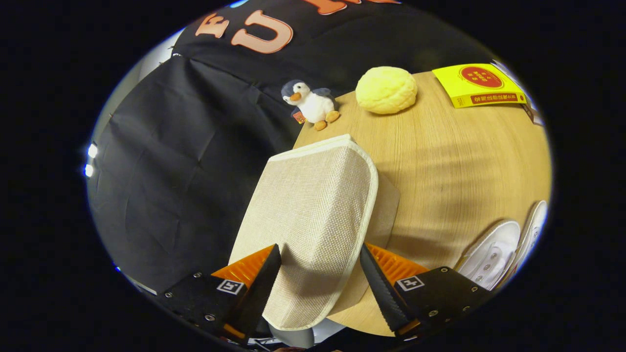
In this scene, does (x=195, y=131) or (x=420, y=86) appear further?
(x=195, y=131)

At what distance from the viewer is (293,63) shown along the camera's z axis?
564 mm

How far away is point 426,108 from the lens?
29.5cm

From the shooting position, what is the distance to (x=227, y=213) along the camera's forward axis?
0.77 metres

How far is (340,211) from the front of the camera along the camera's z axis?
0.461ft

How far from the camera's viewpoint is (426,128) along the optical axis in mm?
284

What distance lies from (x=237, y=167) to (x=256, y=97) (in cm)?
50.6

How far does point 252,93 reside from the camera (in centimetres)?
77.3

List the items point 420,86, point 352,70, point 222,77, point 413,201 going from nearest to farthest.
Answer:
point 413,201 < point 420,86 < point 352,70 < point 222,77

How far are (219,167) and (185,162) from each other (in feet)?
0.69

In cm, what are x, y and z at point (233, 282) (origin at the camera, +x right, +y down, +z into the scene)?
(-5.2, 7.1, 7.0)

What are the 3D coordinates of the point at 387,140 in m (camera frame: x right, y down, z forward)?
(0.170, -0.117, 0.356)

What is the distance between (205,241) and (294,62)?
1.15 metres

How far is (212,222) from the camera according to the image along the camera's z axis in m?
0.71

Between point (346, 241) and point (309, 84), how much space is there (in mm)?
883

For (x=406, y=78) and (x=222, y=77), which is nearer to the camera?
(x=406, y=78)

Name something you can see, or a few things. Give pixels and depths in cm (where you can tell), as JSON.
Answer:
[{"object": "yellow bun-shaped toy", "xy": [387, 90], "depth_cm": 29.4}, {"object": "yellow packet", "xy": [479, 84]}, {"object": "storage box", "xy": [384, 210], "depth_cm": 22.7}, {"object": "wooden table", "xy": [455, 161], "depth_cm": 21.6}, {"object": "plush penguin", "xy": [311, 103], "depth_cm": 50.0}]

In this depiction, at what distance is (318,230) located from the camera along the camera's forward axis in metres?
0.14
